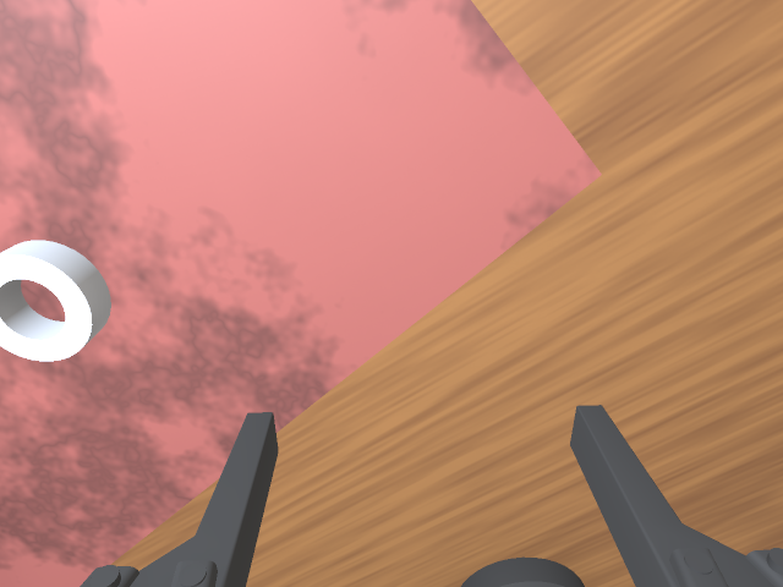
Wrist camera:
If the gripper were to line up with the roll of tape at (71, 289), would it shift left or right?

left

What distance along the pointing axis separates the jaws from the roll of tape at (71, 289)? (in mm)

approx. 117 mm

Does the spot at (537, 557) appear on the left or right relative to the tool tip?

right

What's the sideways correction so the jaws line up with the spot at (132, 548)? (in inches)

left by 6.9 in

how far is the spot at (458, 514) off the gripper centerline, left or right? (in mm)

right by 35 mm

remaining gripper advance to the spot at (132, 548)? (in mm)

approx. 132 mm

